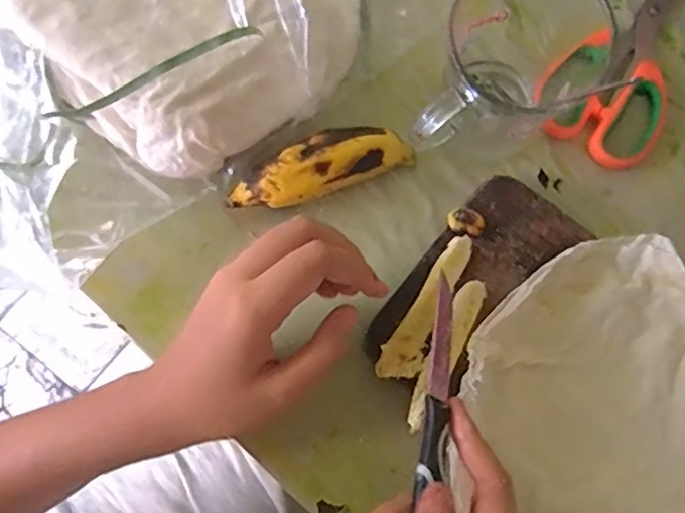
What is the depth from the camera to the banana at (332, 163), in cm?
34.9
